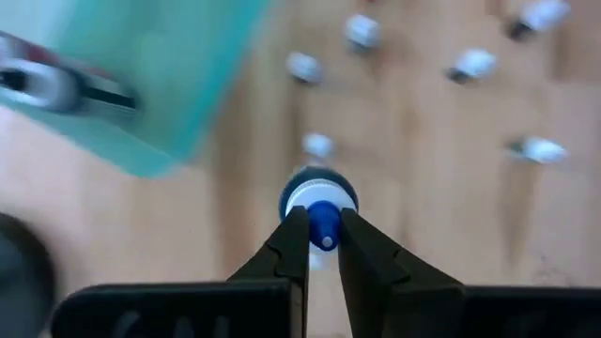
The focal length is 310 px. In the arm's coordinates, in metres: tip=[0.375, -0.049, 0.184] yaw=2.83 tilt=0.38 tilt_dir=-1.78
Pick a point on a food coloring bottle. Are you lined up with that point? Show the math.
Food coloring bottle: pixel (320, 195)
Spot straight below the gripper: (330, 225)
Offset right in the image ≈ -0.003 m
Offset up in the image ≈ 0.010 m
Image right, in the arm's axes = (cos(yaw), sin(yaw)) = (cos(2.83), sin(2.83)) = (-0.952, 0.307)
Image up, in the arm's axes = (-sin(yaw), cos(yaw)) = (-0.307, -0.952)
Move = offset right × image right + offset up × image up = -0.003 × (-0.952, 0.307) + 0.010 × (-0.307, -0.952) = (0.000, -0.010) m
Target = tip + move = (0.375, -0.049) + (0.000, -0.010) = (0.375, -0.059) m
Distance to move = √(0.000² + (-0.010)²) = 0.010 m
Lined up (within 0.02 m)? 0.010 < 0.02, so yes
